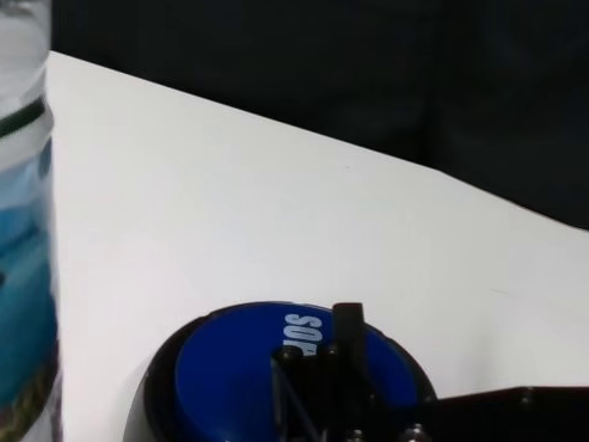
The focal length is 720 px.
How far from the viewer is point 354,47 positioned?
1.381ft

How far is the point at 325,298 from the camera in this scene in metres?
0.271

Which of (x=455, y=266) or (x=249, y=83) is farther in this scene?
(x=249, y=83)

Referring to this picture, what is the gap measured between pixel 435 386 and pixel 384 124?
236mm

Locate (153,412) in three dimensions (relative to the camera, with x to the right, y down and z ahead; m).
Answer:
(-0.033, 0.045, 0.171)

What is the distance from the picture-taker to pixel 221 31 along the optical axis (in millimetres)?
444

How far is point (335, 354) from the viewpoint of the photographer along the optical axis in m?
0.147

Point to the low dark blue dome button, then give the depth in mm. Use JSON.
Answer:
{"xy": [247, 394], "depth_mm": 171}

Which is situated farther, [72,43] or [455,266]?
[72,43]

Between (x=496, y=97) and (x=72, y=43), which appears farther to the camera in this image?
(x=72, y=43)

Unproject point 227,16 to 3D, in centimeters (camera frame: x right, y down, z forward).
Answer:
(-4.0, -12.3, 43.7)

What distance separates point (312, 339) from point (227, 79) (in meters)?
0.304

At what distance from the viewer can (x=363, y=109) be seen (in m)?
0.442

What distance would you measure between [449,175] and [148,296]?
0.196 meters

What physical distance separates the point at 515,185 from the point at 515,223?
0.147 ft

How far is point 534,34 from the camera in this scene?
1.172 feet

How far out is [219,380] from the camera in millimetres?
174

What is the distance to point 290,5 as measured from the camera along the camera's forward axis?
1.373 ft
